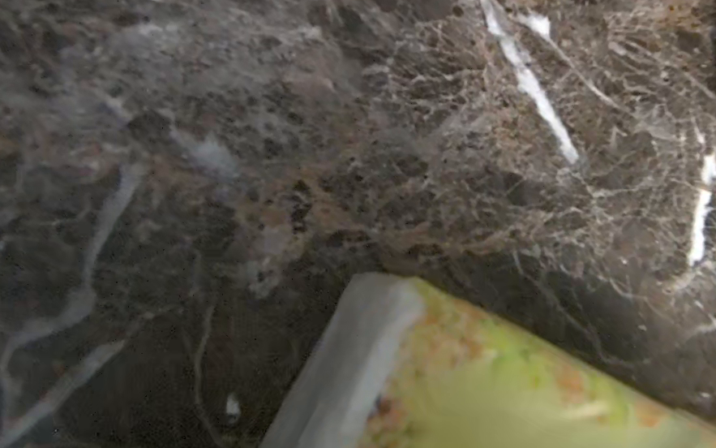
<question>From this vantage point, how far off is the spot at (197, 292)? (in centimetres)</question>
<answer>about 13.5 centimetres</answer>
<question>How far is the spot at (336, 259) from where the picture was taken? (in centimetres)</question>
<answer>about 14.1 centimetres</answer>
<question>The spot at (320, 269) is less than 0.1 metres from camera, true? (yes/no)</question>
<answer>no</answer>
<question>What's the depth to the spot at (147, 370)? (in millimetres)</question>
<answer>about 132 millimetres</answer>
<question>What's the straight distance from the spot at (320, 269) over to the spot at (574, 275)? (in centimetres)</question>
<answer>about 7.2 centimetres</answer>
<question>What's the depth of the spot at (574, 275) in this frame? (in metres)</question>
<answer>about 0.153 metres</answer>
